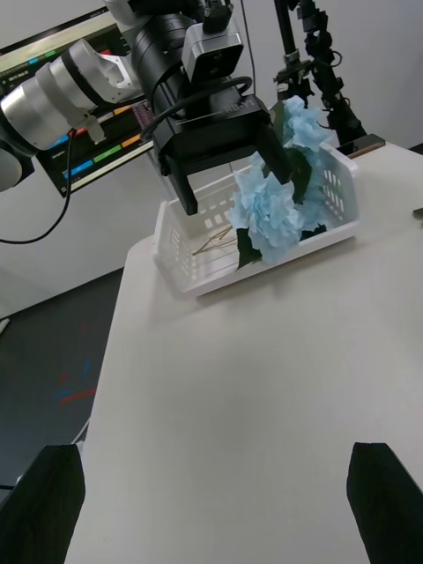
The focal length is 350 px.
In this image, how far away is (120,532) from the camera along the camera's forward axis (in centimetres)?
36.8

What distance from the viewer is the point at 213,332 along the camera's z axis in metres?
0.556

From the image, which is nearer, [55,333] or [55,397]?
[55,397]

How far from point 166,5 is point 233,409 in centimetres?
44.4

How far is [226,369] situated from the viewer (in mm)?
484

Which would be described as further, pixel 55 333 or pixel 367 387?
pixel 55 333

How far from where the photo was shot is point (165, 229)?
0.697m

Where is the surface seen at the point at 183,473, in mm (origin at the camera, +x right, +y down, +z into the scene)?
(-26, 216, 390)

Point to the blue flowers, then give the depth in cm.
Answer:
(270, 211), 53.6 cm

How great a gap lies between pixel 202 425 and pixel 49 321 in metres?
2.426

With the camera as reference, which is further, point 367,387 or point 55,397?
point 55,397

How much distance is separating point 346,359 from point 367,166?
0.532 metres

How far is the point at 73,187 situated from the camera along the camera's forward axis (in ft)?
6.084

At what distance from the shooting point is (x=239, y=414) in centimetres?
41.9

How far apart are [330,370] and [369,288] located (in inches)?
5.76

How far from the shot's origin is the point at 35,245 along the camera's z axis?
8.365 ft

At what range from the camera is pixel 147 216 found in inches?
97.21

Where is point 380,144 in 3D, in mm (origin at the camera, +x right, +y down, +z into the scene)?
(413, -332, 819)
